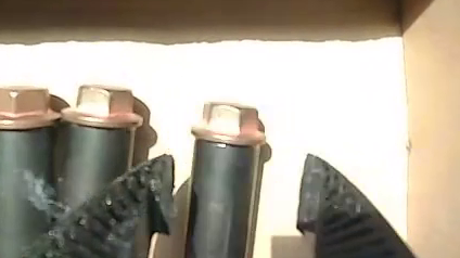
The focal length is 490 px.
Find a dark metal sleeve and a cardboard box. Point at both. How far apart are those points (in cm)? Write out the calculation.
Dark metal sleeve: at (224, 182), depth ≈ 11.9 cm
Cardboard box: at (381, 35), depth ≈ 14.5 cm
Gap in the image plane ≈ 6.1 cm
Depth gap = 14.5 - 11.9 = 2.6 cm
Distance = √(gap in the image plane² + depth gap²) = √(6.1² + 2.6²) = 6.6 cm
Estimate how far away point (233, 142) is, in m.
0.119
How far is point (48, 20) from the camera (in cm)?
13.8
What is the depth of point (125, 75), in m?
0.140
